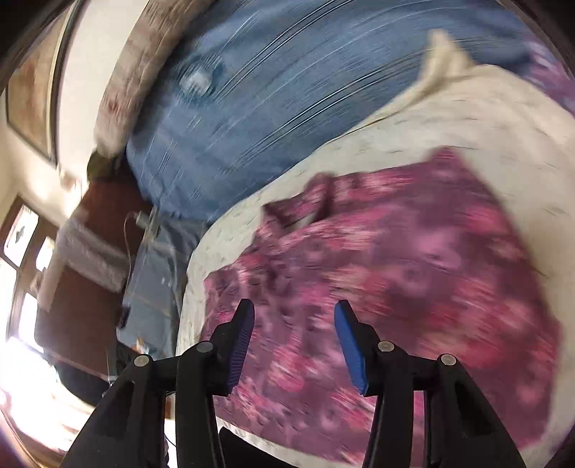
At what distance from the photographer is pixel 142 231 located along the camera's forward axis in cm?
73.5

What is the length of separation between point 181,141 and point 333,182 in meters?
0.452

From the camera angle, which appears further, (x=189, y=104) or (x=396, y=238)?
(x=189, y=104)

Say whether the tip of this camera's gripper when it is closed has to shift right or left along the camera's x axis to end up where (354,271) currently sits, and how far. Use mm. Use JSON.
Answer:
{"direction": "right", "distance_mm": 52}

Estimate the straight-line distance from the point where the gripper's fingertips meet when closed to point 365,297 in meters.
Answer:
0.060

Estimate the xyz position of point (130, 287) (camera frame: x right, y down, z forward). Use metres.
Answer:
(-0.531, 0.143, 0.593)

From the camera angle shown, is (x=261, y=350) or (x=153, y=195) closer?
(x=261, y=350)

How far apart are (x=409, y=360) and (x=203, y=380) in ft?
0.243

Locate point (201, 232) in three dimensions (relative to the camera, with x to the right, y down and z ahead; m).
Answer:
(-0.272, -0.036, 0.657)

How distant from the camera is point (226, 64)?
0.325 m

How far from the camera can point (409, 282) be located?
131 millimetres

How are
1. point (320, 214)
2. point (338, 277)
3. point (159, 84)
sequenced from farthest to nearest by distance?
point (159, 84)
point (320, 214)
point (338, 277)

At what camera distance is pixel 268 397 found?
183 millimetres

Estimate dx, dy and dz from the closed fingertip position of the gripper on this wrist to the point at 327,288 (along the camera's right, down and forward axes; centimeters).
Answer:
(3.2, 0.1, 5.6)

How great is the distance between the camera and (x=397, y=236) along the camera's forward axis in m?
0.156

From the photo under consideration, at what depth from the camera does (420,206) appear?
0.151 meters

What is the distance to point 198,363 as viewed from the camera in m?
0.066

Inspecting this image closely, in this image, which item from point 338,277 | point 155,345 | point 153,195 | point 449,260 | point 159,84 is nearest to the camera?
point 449,260

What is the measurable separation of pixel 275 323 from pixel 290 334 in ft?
0.082

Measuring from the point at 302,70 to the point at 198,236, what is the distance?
0.547m

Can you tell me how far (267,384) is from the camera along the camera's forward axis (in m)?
0.189

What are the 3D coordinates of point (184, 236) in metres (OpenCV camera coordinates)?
(-0.338, -0.026, 0.663)

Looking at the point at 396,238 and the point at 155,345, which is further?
the point at 155,345

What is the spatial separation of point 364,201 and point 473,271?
0.130 meters

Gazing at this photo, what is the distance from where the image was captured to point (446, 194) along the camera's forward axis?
0.136 meters

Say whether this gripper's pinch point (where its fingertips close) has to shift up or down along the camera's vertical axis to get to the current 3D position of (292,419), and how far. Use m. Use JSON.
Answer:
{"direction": "down", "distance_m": 0.126}

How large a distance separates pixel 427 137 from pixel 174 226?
0.732 m
